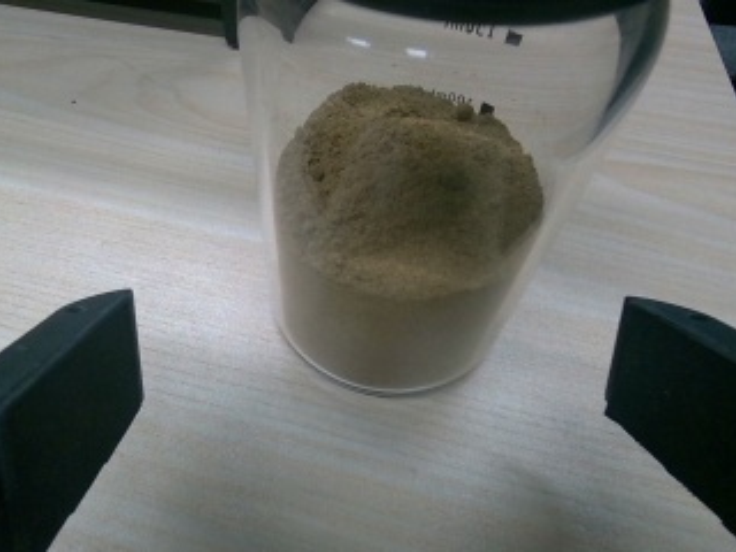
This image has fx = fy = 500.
(1) What's the distance to the spot at (x=580, y=279) from the camera position in metres? No need to be exact. Return JSON.
Solution: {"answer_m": 0.20}
(2) Please compare the spot at (x=721, y=258) and the spot at (x=288, y=325) and say which is nearer to the camera. Return JSON.
Solution: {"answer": "spot at (x=288, y=325)"}
(3) Depth check: which is nearer the camera, the spot at (x=442, y=346) or the brown powder @ (x=408, y=231)? Return JSON.
Solution: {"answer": "brown powder @ (x=408, y=231)"}
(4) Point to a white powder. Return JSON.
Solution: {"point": null}
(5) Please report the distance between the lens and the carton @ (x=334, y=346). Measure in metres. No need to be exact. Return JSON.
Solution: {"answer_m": null}
